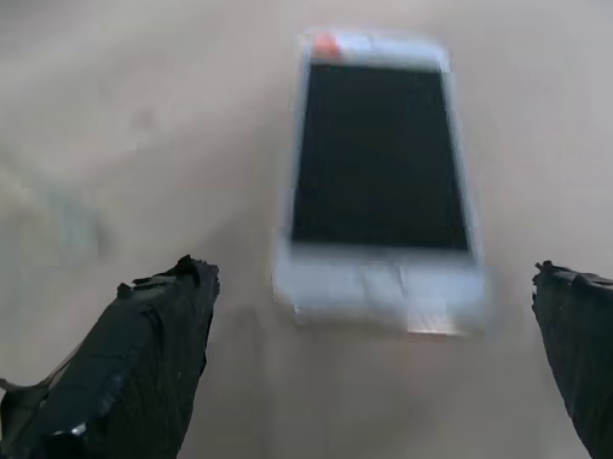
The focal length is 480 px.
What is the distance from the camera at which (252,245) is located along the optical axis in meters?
0.127

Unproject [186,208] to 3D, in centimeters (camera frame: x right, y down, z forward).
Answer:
(-3.3, -0.6, 13.5)

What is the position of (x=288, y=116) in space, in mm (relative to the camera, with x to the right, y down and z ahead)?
(-6, -37, 156)

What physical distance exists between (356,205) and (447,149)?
1.46 inches

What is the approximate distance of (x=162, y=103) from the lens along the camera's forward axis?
162mm

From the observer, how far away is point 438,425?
0.098m

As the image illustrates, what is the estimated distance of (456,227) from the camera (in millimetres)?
127

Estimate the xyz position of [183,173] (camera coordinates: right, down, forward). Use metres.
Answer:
(-0.036, -0.017, 0.143)

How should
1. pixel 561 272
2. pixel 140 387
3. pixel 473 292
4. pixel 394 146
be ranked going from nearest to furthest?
pixel 140 387, pixel 561 272, pixel 473 292, pixel 394 146

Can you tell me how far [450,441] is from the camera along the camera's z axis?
95 millimetres

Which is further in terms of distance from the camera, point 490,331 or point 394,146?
point 394,146

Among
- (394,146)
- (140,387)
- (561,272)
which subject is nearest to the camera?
(140,387)

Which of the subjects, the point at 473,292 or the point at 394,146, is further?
the point at 394,146

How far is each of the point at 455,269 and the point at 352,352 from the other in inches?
1.33

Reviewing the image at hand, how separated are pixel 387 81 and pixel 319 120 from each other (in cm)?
3.1

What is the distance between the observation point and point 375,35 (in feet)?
0.601

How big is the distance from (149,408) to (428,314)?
70 millimetres

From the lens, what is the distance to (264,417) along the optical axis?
101 mm

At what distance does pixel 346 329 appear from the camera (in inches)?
4.48

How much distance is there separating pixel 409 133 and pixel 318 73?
1.61 inches

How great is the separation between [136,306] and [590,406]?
74 millimetres

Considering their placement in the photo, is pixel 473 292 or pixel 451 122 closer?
pixel 473 292

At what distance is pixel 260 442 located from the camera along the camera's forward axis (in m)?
0.097
